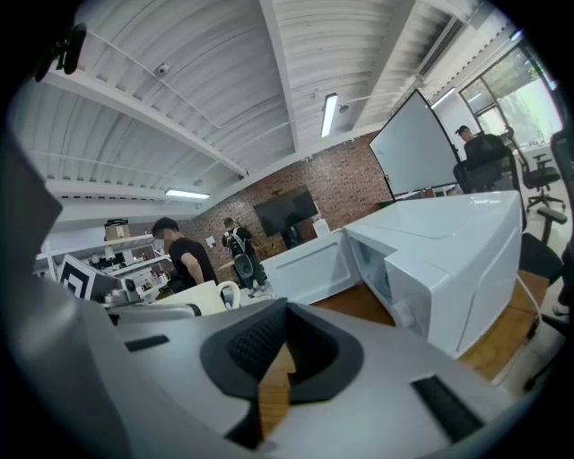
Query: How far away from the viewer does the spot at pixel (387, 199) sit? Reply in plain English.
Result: Around 3.0 meters.
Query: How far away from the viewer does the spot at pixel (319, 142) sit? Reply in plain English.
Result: Around 3.2 meters.
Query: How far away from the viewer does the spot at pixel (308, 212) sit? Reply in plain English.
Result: Around 2.8 meters.
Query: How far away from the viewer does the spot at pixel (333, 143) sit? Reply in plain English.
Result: Around 3.1 meters.
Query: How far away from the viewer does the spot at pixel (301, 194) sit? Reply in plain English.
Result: Around 2.8 meters.
